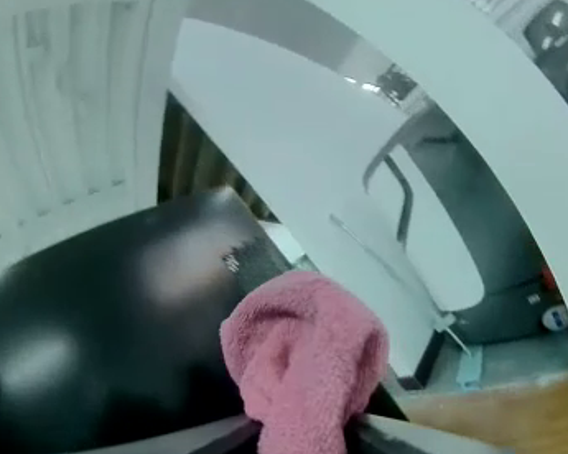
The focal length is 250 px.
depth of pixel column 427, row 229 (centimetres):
103.0
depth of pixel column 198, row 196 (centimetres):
27.5
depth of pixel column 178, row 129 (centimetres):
207.4
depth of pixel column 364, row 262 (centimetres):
129.4
